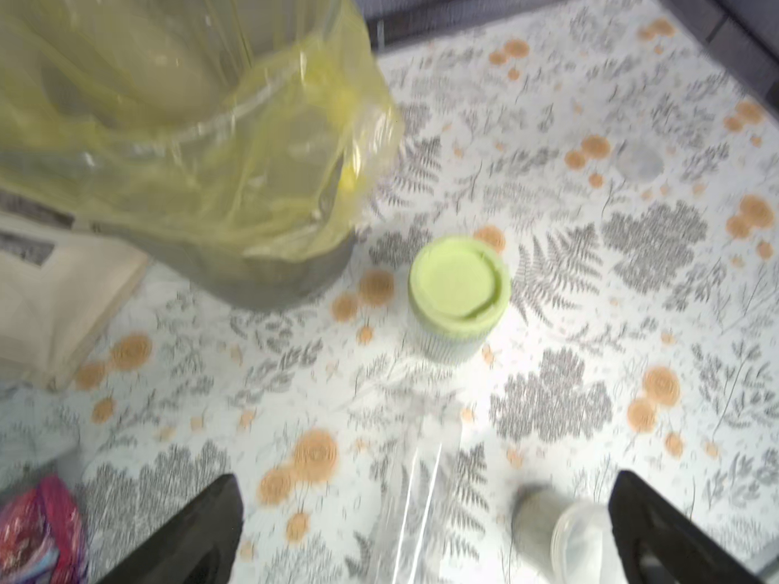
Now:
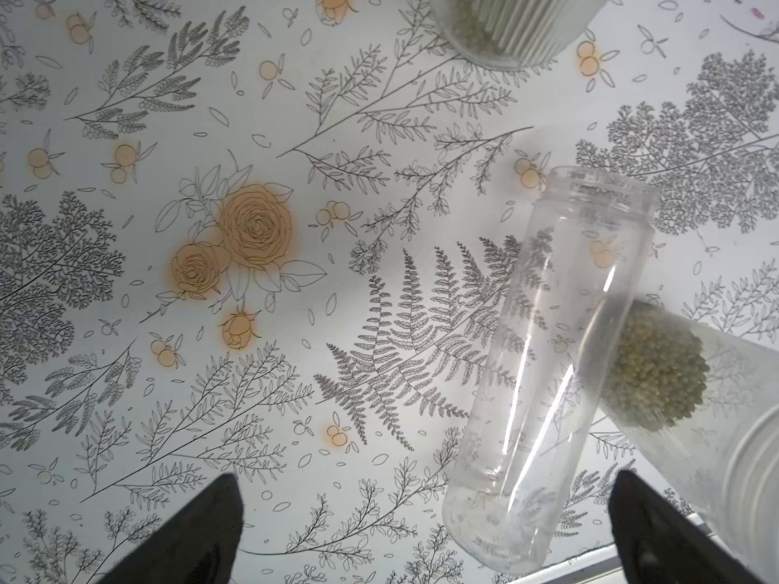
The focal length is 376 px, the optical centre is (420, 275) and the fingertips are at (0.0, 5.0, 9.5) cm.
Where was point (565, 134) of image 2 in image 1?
[482, 391]
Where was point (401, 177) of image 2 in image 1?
[398, 420]
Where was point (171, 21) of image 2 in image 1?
[283, 348]
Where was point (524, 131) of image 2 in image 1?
[461, 391]
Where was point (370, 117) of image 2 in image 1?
[382, 388]
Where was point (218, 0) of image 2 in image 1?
[308, 337]
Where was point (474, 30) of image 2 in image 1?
[430, 351]
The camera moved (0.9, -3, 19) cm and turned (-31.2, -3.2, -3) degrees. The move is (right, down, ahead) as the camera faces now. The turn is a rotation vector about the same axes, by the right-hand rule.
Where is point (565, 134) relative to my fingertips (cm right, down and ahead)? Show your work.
In image 1: (482, 391)
Lens distortion: small
With the camera's turn undone = (482, 391) rotated by (31.2, 3.2, 3) degrees = (502, 185)
Disparity in x = 502 - 565 = -63 px
Pixels from centre = 502 - 420 = 82 px
Depth = (focal length * move right - pixels from centre * move ahead) / disparity = (376 * 0.9 - 82 * 19) / (-63) = (338.4 - 1558) / (-63) = -1219.6 / (-63) = 19.4 cm
Right of the camera: about 7.4 cm
Down from the camera: about -6.8 cm
From the fingertips = (right, down, depth) - fingertips = (7.4, -6.8, 19.4) - (0.0, 5.0, 9.5) = (7.4, -11.8, 9.9) cm
Between the fingers? no
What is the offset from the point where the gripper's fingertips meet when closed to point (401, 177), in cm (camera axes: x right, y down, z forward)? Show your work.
In image 1: (398, 420)
Lens distortion: small, but non-square pixels can throw off triangulation
Depth by eye: about 20.6 cm
Right of the camera: about -1.1 cm
Down from the camera: about -5.0 cm
From the fingertips = (right, down, depth) - fingertips = (-1.1, -5.0, 20.6) - (0.0, 5.0, 9.5) = (-1.1, -10.0, 11.1) cm
Between the fingers? no
